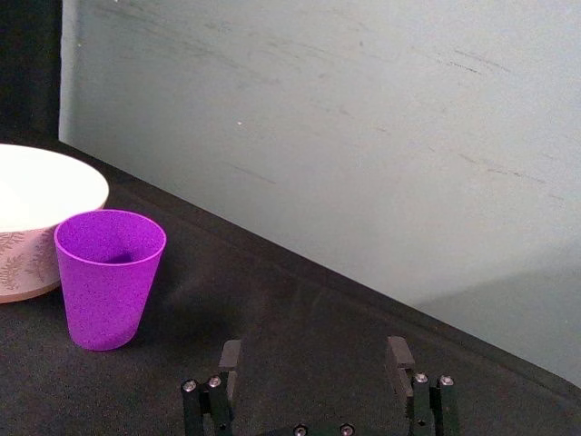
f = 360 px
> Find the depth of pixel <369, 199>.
28.2 inches
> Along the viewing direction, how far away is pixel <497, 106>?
23.2 inches
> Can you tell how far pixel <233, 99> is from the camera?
28.7 inches
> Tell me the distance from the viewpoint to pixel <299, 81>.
26.5 inches
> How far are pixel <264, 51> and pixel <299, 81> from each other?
3.4 inches
